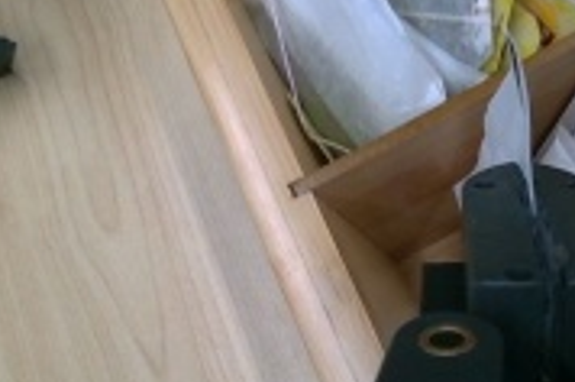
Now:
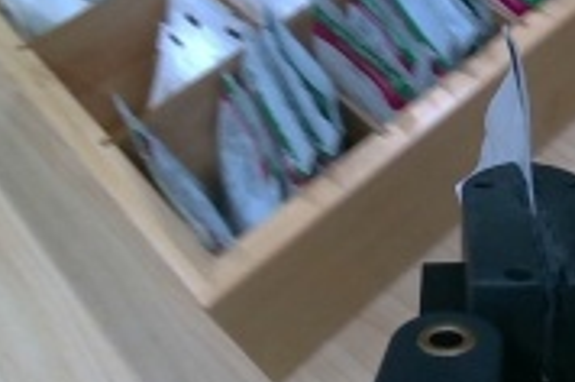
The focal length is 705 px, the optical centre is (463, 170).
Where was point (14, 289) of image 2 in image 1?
out of view
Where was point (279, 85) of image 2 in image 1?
out of view
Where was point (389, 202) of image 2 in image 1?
out of view
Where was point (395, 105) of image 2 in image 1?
out of view
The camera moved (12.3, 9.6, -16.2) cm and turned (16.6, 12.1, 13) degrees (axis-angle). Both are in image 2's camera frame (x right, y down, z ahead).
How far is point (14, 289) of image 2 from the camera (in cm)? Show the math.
In image 1: out of view, so can't triangulate
Depth ≈ 30.0 cm
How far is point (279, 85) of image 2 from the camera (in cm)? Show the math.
In image 1: out of view, so can't triangulate
Depth ≈ 24.4 cm
